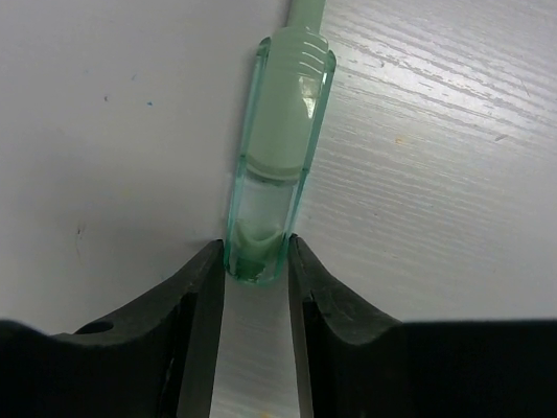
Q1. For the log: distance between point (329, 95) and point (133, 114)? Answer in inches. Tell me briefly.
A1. Best guess: 2.8in.

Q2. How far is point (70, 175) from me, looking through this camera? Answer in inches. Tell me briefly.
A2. 5.8in from the camera.

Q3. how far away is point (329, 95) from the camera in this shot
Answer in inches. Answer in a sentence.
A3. It's 5.8in away.

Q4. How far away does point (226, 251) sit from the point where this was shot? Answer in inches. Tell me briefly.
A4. Around 5.9in.

